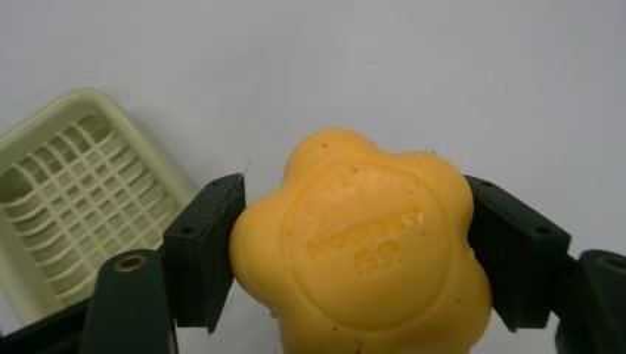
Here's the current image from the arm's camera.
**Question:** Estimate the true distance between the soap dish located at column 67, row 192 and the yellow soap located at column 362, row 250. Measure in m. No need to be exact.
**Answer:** 0.17

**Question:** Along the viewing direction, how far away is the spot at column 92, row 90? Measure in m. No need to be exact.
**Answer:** 0.17

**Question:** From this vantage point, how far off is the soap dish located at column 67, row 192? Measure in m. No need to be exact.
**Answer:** 0.17

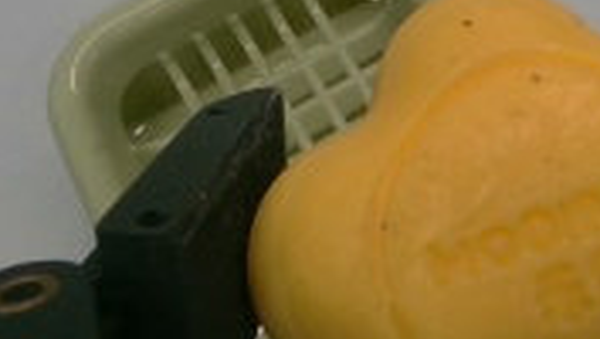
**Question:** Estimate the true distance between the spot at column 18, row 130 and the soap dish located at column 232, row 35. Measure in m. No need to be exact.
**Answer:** 0.06

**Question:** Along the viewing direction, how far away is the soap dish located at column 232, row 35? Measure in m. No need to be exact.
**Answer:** 0.17

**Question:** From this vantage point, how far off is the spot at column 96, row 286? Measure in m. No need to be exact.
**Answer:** 0.07

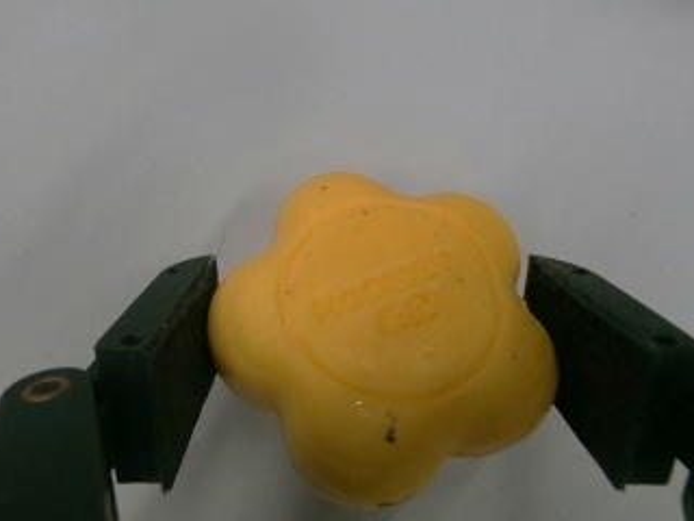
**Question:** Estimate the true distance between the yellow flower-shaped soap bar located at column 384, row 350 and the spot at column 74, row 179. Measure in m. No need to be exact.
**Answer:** 0.10

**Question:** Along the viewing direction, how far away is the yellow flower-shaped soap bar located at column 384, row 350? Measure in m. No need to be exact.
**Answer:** 0.07

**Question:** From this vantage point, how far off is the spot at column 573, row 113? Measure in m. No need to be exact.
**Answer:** 0.13

